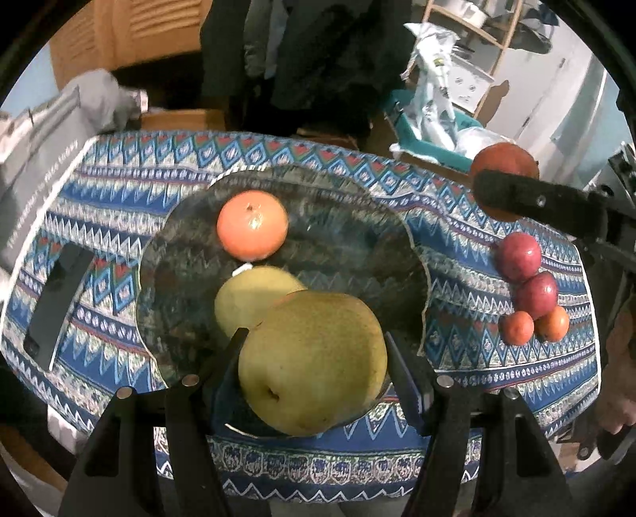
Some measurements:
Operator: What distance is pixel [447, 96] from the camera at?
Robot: About 38.9 cm.
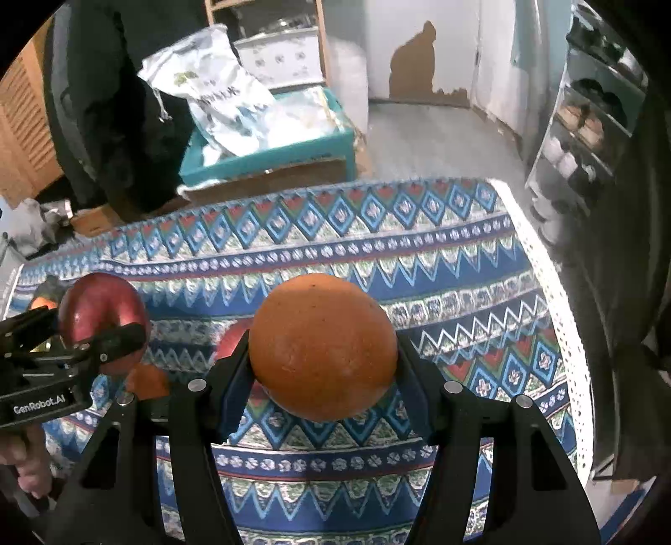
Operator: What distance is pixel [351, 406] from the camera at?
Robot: About 9.1 cm.
